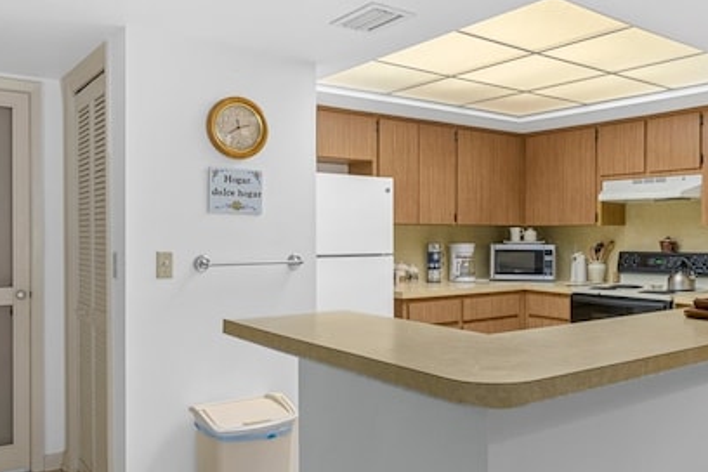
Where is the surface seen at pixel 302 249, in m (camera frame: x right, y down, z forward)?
(-0.24, 0.06, 3.25)

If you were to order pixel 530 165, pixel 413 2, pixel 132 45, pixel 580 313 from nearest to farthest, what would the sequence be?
1. pixel 413 2
2. pixel 132 45
3. pixel 580 313
4. pixel 530 165

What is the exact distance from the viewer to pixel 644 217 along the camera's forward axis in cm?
491

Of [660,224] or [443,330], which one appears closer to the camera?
[443,330]

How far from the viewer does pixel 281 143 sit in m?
3.20

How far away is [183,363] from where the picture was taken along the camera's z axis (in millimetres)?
2960

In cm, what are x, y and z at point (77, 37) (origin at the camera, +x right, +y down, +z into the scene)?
(-115, -83, 296)

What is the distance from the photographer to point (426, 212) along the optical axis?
16.0 ft

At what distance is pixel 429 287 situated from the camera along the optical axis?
490 centimetres

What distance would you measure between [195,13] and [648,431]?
2.12 meters

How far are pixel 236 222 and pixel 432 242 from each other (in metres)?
2.59

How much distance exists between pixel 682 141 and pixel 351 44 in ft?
8.46

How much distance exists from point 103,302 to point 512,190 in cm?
336

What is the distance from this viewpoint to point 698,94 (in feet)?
13.0

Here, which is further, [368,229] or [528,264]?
[528,264]

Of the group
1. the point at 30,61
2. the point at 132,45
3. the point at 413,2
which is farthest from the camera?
the point at 30,61

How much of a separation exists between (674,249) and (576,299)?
87cm

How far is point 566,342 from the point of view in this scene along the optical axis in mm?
1403

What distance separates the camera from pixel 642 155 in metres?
4.51

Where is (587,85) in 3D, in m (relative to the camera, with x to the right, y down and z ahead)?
(1.46, -0.94, 4.10)

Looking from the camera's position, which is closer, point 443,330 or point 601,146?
point 443,330

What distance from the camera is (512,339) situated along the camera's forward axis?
1.45 m

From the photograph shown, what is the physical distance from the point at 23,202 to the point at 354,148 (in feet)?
6.45
